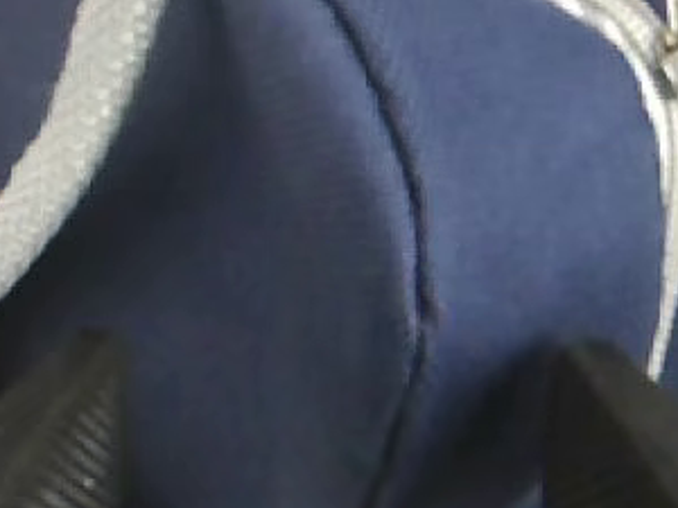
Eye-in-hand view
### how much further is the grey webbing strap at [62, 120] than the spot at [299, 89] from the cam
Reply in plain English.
by 23 mm

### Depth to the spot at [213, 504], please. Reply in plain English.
Roughly 138 mm from the viewpoint.

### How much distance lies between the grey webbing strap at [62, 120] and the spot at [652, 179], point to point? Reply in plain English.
About 70 mm, straight-line.

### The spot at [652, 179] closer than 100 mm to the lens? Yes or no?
no

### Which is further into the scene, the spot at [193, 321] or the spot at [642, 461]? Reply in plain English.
The spot at [193, 321] is the more distant one.

